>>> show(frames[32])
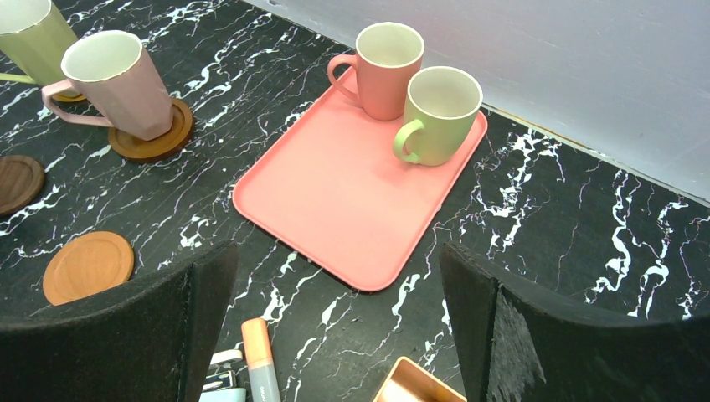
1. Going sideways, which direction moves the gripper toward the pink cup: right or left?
left
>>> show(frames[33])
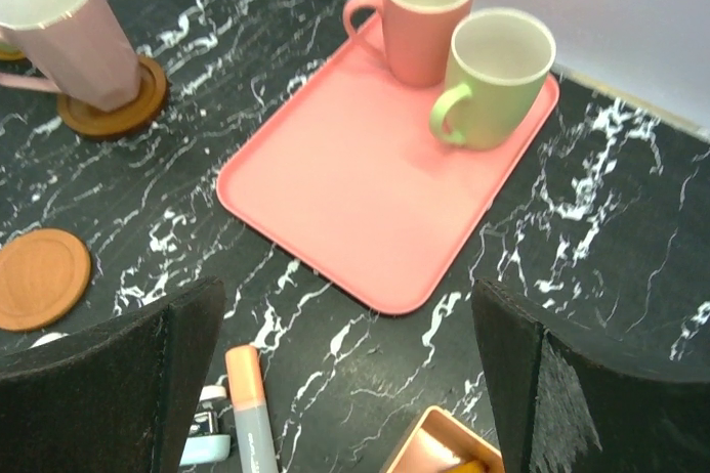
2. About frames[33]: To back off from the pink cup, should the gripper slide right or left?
right
